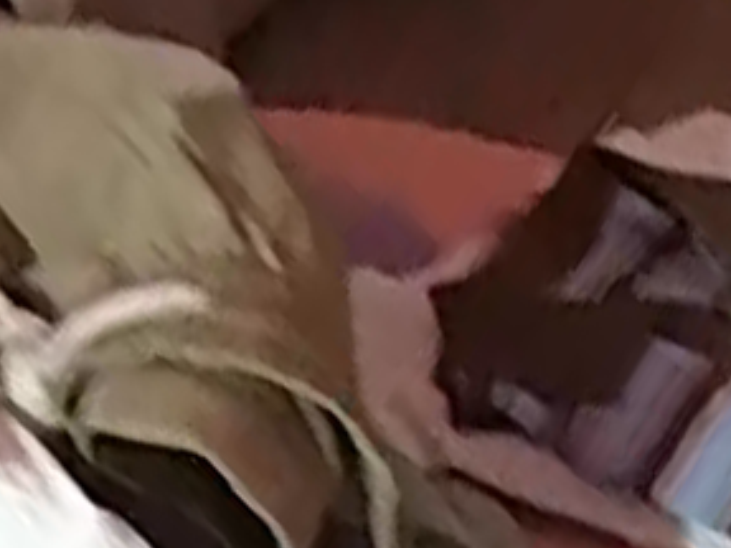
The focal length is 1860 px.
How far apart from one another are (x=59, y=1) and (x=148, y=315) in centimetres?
30.5

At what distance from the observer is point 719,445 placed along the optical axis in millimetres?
823

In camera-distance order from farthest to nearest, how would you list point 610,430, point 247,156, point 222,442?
point 610,430 > point 247,156 > point 222,442

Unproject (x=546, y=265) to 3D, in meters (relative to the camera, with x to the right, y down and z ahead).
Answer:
(0.086, -0.004, 0.882)

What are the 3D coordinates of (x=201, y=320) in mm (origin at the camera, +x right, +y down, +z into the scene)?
(-56, 16, 644)

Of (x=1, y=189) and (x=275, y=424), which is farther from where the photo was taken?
(x=1, y=189)

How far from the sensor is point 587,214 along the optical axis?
90.9 cm

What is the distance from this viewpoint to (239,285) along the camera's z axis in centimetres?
66.2

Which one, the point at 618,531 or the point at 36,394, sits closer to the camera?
the point at 36,394

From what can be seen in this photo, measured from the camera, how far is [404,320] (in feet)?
2.972

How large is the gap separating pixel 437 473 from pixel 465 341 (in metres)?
0.065

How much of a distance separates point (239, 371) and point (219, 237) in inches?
2.15

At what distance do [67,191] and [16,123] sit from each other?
1.32 inches

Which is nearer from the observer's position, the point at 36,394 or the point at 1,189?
the point at 36,394

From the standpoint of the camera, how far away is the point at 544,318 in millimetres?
863

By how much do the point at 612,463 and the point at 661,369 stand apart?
4.9 centimetres

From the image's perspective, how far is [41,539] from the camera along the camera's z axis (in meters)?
0.635

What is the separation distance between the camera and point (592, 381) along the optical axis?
0.841m

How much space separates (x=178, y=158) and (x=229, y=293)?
6.3 centimetres

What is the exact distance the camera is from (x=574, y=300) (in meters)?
0.858

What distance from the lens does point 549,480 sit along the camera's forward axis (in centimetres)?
86.7

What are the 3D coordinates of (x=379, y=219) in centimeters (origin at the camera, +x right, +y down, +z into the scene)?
(0.8, -3.1, 105.9)

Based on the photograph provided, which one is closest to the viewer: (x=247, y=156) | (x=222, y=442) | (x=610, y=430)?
(x=222, y=442)
